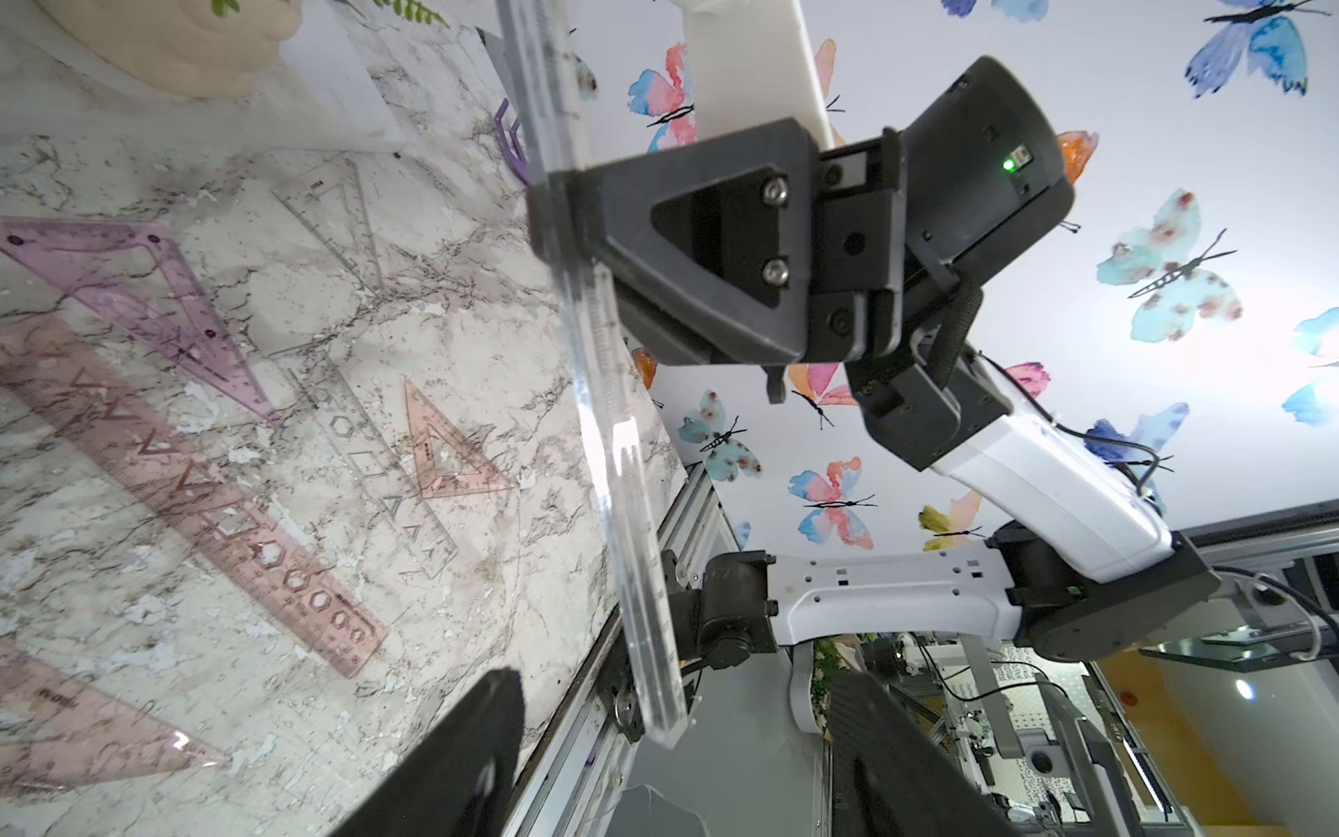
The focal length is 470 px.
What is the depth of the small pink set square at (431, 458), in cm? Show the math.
Physical size ≈ 4.6 cm
Edges: (416, 474), (459, 430)
Size in the image = √((459 - 416)² + (474 - 430)²) = 62 px
Distance from the camera = focal length × physical size / size in the image = 470 × 4.6 / 62 = 34.9 cm
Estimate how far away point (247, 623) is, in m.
0.233
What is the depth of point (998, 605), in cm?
35.1
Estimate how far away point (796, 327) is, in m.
0.125
